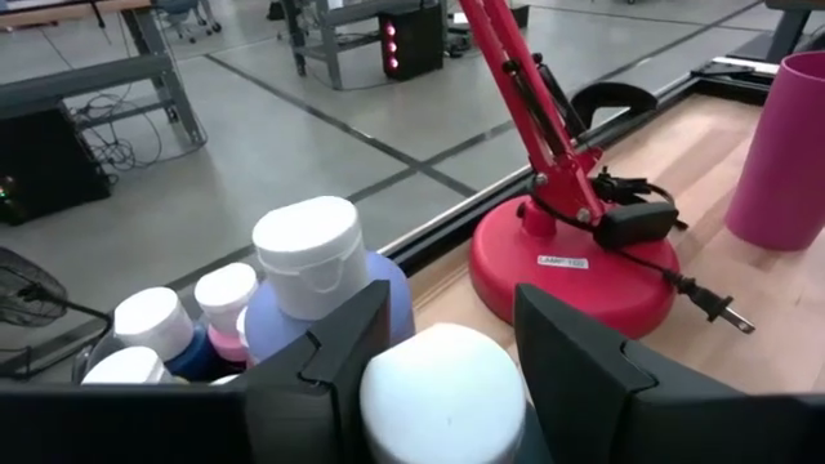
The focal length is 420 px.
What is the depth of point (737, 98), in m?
0.542
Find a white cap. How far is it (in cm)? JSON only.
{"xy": [438, 386], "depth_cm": 7.4}
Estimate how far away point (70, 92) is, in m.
2.062
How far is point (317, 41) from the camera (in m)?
3.316
